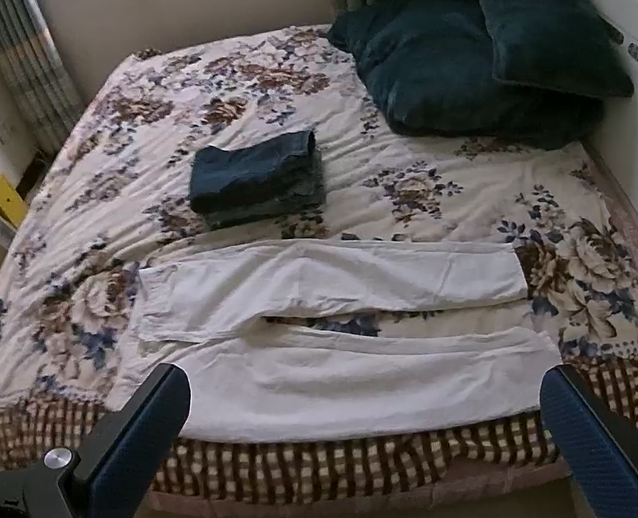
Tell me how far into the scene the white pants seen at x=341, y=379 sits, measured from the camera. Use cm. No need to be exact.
72
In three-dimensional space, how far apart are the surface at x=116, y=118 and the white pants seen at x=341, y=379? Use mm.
1302
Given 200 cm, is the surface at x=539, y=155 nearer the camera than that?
Yes
